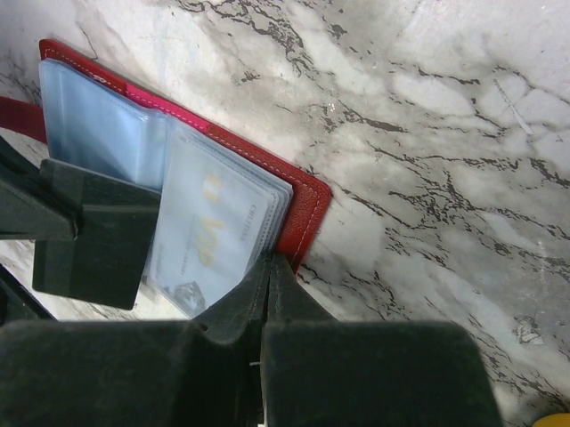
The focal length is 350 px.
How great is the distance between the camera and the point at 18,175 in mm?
152

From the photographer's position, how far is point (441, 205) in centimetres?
11.4

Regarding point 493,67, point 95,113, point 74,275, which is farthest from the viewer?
point 74,275

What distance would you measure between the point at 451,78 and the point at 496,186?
35 millimetres

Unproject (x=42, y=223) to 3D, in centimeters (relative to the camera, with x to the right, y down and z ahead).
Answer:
(-11.3, 0.4, 15.9)

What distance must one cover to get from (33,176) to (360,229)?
147 millimetres

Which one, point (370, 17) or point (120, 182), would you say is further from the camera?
point (120, 182)

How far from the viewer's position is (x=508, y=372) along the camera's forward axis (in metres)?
0.125

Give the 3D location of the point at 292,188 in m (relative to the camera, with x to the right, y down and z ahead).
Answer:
(0.002, -0.011, 0.134)

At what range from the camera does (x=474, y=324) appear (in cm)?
12.4

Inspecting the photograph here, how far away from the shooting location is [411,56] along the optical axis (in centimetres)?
10.1

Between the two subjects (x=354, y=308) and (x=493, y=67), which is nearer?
(x=493, y=67)

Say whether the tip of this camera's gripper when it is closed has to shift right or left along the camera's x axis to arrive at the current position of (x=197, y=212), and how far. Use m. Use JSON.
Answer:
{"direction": "left", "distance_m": 0.033}

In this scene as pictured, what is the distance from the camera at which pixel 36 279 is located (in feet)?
0.606

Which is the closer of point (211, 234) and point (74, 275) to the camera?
point (211, 234)

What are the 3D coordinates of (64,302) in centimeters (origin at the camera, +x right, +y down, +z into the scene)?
(-18.3, 7.1, 28.3)

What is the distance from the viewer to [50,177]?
6.18 inches

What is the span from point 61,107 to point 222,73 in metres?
0.091

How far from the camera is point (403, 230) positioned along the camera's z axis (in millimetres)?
123

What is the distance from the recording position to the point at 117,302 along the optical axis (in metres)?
0.196

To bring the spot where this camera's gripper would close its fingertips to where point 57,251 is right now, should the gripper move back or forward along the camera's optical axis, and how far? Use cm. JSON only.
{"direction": "forward", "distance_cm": 2.8}

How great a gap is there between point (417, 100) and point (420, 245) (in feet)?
0.161

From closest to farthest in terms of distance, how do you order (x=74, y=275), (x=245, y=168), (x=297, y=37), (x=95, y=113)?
(x=297, y=37) < (x=245, y=168) < (x=95, y=113) < (x=74, y=275)

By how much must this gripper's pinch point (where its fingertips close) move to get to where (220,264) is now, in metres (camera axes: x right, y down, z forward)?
(-0.024, 0.002, 0.006)

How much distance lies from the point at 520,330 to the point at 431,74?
0.090 m

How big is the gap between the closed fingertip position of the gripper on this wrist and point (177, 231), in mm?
49
